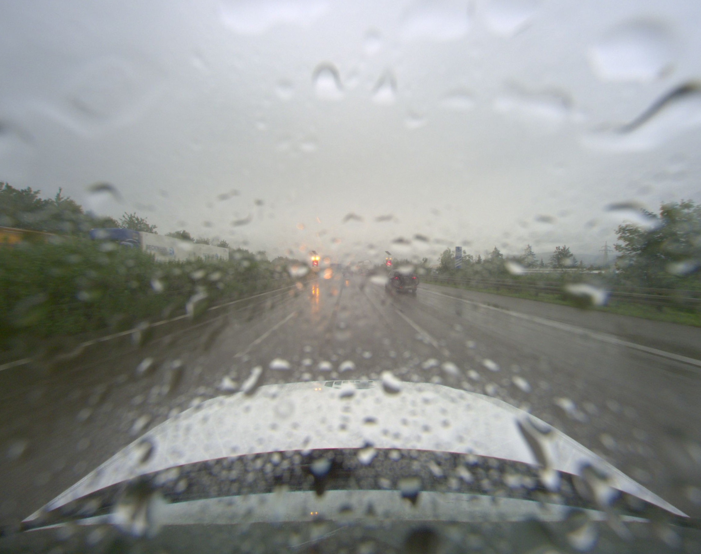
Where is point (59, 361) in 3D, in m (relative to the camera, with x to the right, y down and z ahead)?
(-6.77, 1.93, 6.80)

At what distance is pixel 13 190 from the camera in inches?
1022

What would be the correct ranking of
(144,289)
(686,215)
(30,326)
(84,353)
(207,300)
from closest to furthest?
(30,326)
(84,353)
(144,289)
(207,300)
(686,215)

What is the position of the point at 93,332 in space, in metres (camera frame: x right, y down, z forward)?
(-6.44, 1.37, 7.31)

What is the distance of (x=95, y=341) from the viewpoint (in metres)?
6.64

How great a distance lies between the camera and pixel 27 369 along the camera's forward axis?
5.96m

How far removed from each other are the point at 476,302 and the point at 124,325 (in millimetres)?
28188

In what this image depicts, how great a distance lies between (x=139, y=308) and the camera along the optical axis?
30.1ft

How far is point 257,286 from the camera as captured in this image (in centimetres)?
2099

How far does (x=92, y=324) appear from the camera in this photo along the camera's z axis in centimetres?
760

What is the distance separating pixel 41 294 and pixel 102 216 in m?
41.0

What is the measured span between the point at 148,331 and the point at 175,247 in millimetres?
20017

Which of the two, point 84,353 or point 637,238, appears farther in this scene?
point 637,238

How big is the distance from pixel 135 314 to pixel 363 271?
185 ft

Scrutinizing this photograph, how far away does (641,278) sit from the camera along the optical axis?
1764 centimetres

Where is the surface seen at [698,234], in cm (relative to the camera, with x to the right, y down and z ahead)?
(1873, -231, 1627)

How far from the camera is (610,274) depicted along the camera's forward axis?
1796 cm

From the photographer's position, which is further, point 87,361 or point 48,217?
point 48,217

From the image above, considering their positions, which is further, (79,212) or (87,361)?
(79,212)

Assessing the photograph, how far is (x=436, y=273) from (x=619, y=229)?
14816mm

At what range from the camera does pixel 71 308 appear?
6876mm

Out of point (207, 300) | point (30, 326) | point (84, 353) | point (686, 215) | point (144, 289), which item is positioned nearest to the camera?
point (30, 326)

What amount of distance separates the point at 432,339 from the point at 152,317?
8872mm
